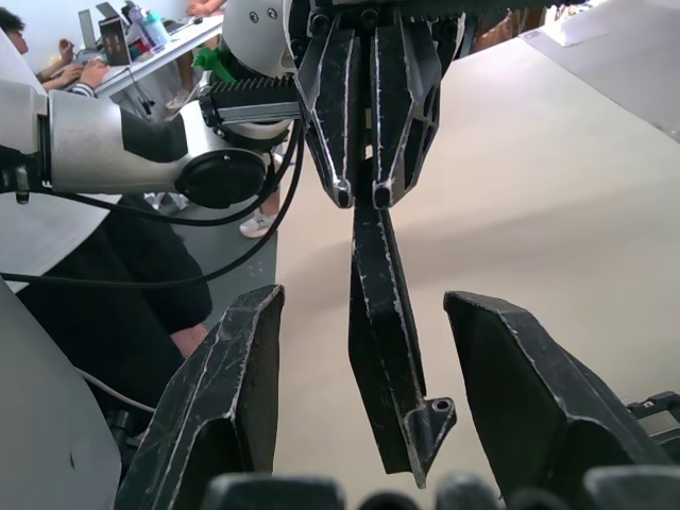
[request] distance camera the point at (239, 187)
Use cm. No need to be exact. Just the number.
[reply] 30
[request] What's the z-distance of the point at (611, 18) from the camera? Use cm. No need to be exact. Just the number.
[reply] 60
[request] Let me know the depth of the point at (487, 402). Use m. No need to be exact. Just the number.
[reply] 0.08
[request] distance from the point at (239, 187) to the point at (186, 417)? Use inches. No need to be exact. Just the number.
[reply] 10
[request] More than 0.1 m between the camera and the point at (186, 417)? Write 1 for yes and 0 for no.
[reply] 0
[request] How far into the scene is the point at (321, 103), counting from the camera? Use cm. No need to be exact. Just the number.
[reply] 10
